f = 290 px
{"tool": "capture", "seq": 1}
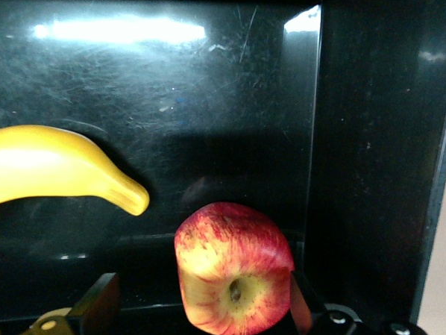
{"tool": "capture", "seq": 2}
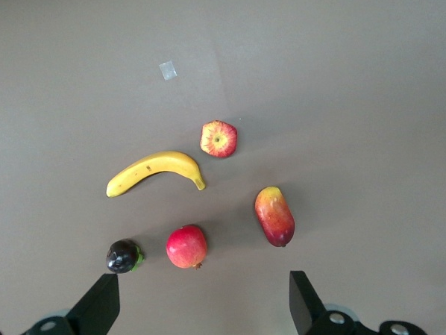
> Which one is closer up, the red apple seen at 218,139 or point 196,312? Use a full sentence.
Of the red apple seen at 218,139 and point 196,312, nearest the camera position is the red apple seen at 218,139.
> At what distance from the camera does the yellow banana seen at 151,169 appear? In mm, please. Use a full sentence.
From the look of it, the yellow banana seen at 151,169 is 534 millimeters from the camera.
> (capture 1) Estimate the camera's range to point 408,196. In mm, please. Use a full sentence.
In camera coordinates, point 408,196 has a depth of 117 millimeters.
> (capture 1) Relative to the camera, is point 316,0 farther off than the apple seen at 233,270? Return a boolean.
True
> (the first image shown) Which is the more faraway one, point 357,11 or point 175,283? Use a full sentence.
Out of point 357,11 and point 175,283, the one further from the camera is point 175,283.
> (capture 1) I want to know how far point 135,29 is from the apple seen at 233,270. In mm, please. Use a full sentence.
Point 135,29 and the apple seen at 233,270 are 146 millimeters apart.
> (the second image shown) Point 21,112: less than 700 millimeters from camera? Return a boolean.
True
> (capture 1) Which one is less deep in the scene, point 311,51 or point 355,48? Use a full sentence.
Measured from the camera, the closer of point 311,51 and point 355,48 is point 355,48.
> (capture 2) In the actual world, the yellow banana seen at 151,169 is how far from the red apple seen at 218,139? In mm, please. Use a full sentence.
Between the yellow banana seen at 151,169 and the red apple seen at 218,139, the distance is 139 millimeters.
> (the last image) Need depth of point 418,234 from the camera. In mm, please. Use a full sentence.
Along the camera's viewing axis, point 418,234 is 603 millimeters out.
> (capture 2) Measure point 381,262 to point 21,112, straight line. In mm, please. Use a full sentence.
The vector from point 381,262 to point 21,112 has a length of 790 millimeters.
